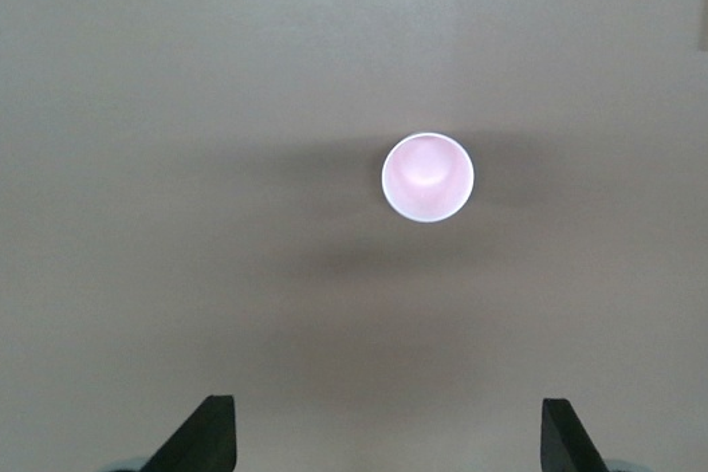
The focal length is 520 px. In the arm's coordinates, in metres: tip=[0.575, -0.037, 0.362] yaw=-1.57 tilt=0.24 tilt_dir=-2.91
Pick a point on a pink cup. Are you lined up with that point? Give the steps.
Pink cup: at (427, 176)
Going straight down, the gripper lands at: (391, 162)
Error right in the picture ≈ 0.035 m
Error up in the picture ≈ -0.017 m
Picture right, in the arm's axes = (cos(yaw), sin(yaw)) = (cos(-1.57), sin(-1.57)) = (0.001, -1.000)
Picture up, in the arm's axes = (-sin(yaw), cos(yaw)) = (1.000, 0.001)
Move = error right · picture right + error up · picture up = 0.035 · (0.001, -1.000) + (-0.017) · (1.000, 0.001) = (-0.017, -0.035) m
Target = tip + move = (0.575, -0.037) + (-0.017, -0.035) = (0.558, -0.072) m
Length of the move = √((-0.017)² + (-0.035)²) = 0.039 m
Lined up (within 0.02 m)? 0.039 ≥ 0.02, so no
